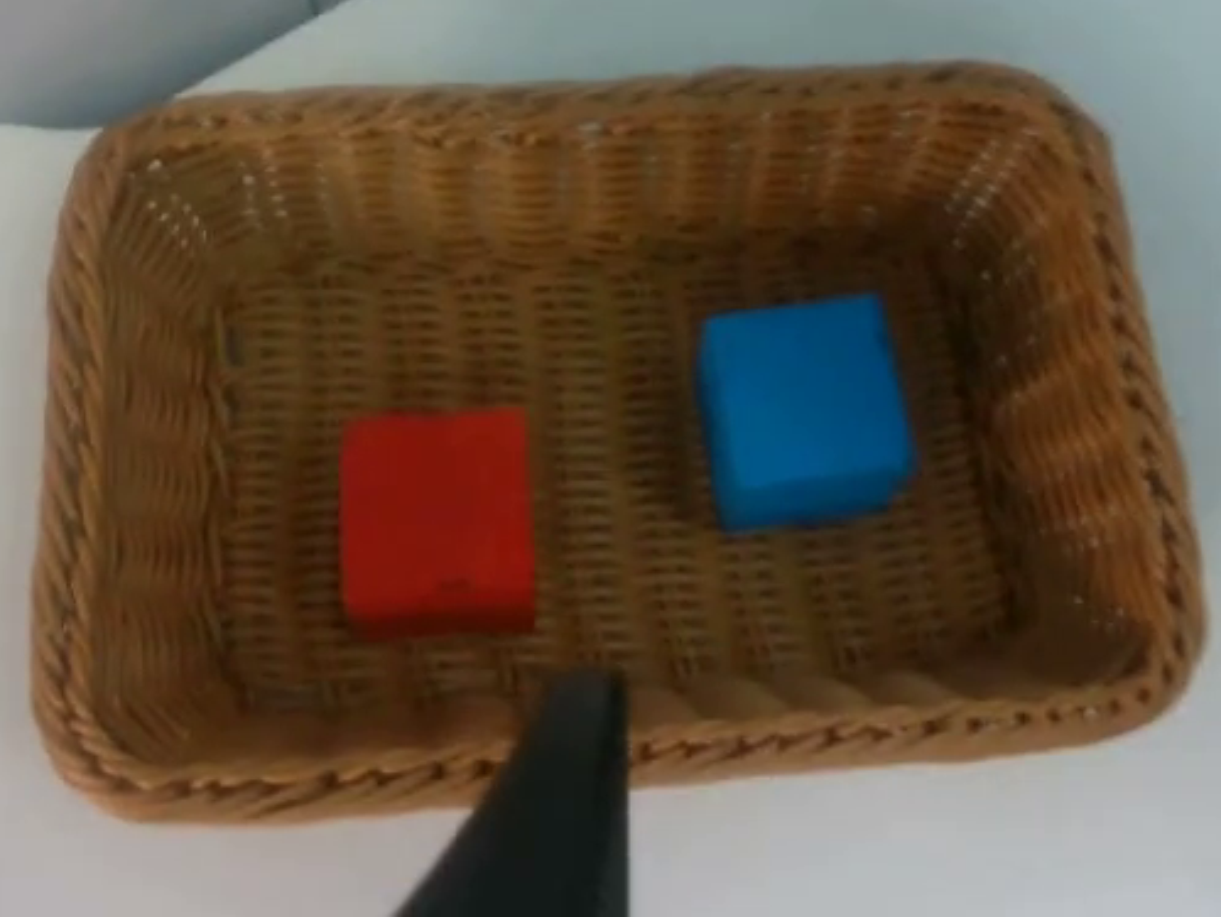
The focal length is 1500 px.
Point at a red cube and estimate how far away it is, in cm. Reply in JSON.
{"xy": [435, 486], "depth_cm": 38.9}
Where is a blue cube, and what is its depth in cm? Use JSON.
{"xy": [800, 391], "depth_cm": 40.4}
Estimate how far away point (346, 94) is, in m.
0.43
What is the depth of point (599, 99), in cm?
43.1
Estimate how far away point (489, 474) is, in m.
0.39
